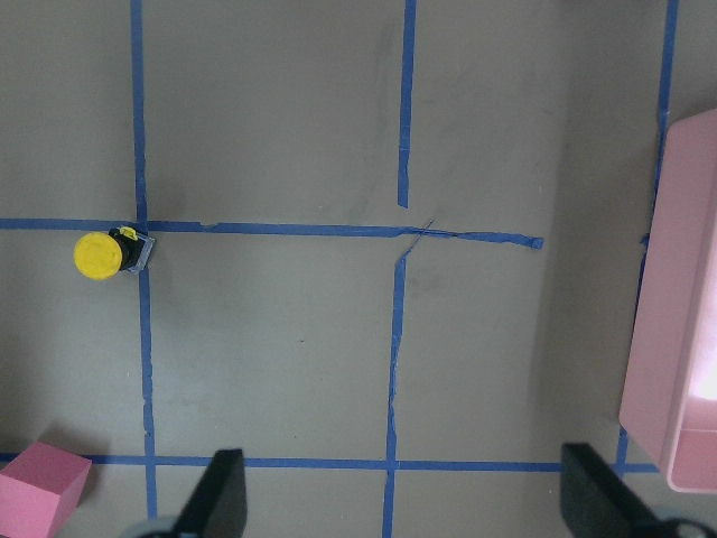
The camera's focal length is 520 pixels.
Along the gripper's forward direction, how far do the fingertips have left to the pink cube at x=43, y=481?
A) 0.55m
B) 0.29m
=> B) 0.29m
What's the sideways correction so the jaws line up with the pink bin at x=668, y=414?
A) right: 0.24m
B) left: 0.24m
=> A) right: 0.24m
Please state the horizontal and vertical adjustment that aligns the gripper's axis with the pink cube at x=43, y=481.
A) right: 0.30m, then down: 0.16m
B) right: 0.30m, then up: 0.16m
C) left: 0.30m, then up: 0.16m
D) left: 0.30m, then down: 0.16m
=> D) left: 0.30m, then down: 0.16m
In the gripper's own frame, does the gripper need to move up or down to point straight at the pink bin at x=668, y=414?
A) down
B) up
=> A) down
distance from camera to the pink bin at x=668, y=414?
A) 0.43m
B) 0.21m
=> A) 0.43m
